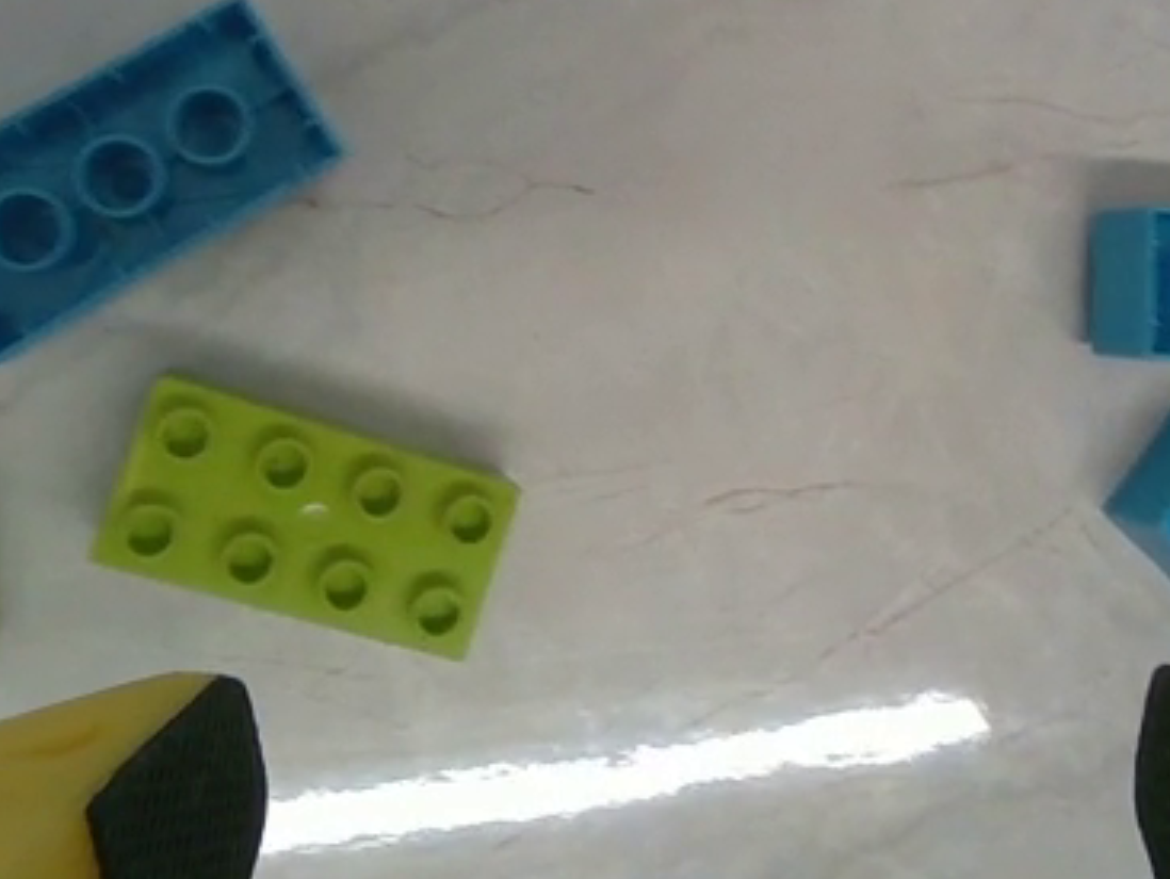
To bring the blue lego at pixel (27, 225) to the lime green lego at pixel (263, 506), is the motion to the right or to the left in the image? Right.
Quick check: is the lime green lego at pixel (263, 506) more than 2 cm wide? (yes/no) Yes.
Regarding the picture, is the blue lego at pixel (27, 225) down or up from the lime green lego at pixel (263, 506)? Up.
